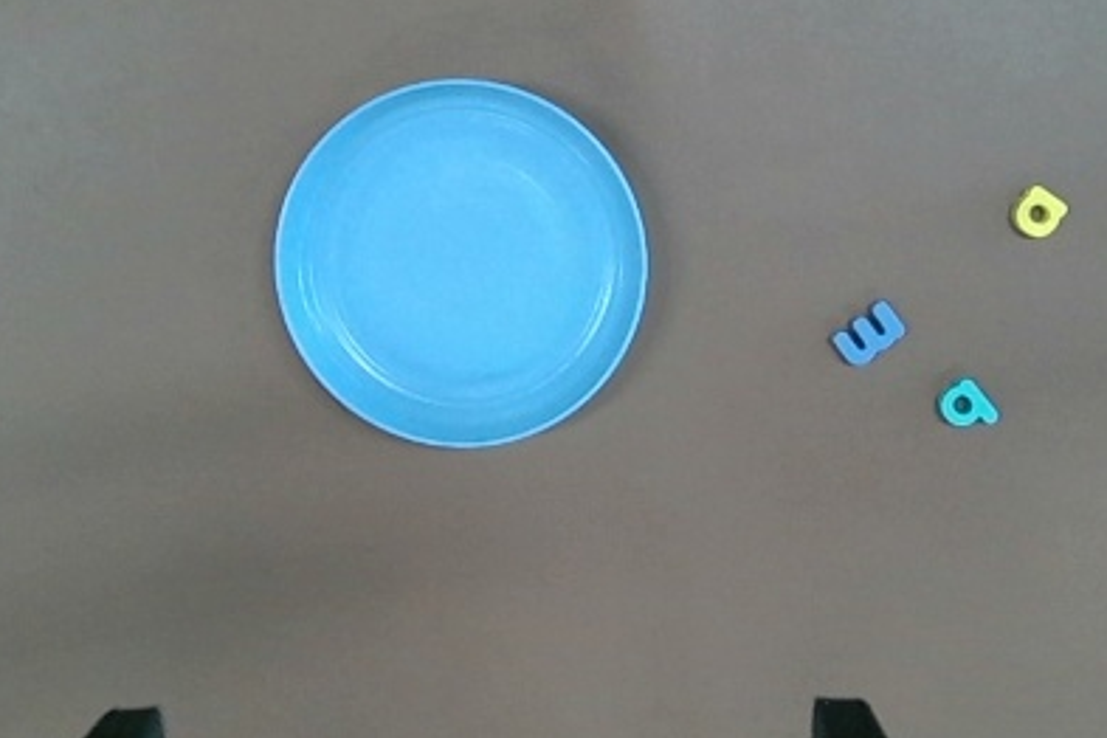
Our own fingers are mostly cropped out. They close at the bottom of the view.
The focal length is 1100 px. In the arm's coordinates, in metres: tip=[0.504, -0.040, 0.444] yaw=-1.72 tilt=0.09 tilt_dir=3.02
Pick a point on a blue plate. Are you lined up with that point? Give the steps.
Blue plate: pixel (457, 249)
Where the gripper would land: (542, 279)
Error right in the image ~ -0.046 m
Error up in the image ~ 0.017 m
Image right, in the arm's axes = (cos(yaw), sin(yaw)) = (cos(-1.72), sin(-1.72)) = (-0.149, -0.989)
Image up, in the arm's axes = (-sin(yaw), cos(yaw)) = (0.989, -0.149)
Move = error right * image right + error up * image up = -0.046 * (-0.149, -0.989) + 0.017 * (0.989, -0.149) = (0.024, 0.043) m
Target = tip + move = (0.504, -0.040) + (0.024, 0.043) = (0.528, 0.003) m
Distance to move = sqrt(0.024**2 + 0.043**2) = 0.049 m
Lined up (within 0.02 m)? 0.049 >= 0.02, so no
